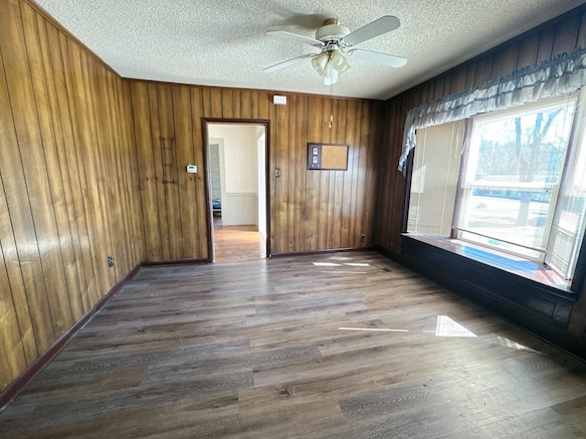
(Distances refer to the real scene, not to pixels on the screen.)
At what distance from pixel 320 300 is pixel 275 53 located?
2.53 m

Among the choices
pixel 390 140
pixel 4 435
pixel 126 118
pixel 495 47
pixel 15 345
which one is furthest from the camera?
pixel 390 140

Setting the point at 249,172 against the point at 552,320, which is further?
the point at 249,172

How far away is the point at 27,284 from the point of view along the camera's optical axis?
164cm

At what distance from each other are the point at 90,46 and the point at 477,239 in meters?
4.42

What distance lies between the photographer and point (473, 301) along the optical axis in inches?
102

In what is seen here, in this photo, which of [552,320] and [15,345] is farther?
[552,320]

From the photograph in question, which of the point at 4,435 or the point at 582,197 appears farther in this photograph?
the point at 582,197

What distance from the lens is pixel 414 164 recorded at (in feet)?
11.6

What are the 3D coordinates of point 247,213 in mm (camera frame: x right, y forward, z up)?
(-1185, 6798, 147)

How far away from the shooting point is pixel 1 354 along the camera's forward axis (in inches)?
57.2

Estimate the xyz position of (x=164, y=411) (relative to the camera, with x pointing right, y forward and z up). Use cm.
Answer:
(-71, 141, -107)

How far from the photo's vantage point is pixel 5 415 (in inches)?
54.9

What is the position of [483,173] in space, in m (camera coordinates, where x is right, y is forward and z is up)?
(2.09, 2.76, 0.50)

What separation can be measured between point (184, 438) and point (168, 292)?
6.02 feet

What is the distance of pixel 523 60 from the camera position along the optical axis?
2.15m

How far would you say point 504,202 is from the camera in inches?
101

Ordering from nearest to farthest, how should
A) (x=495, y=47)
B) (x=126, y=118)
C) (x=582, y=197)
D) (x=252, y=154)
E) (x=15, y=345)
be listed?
(x=15, y=345) < (x=582, y=197) < (x=495, y=47) < (x=126, y=118) < (x=252, y=154)

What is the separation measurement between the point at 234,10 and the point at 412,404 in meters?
2.85

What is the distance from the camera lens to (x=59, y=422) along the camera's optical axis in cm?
135

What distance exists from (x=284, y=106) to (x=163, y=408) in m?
3.66

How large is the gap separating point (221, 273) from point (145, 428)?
2.18 metres

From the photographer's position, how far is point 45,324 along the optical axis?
1800 mm
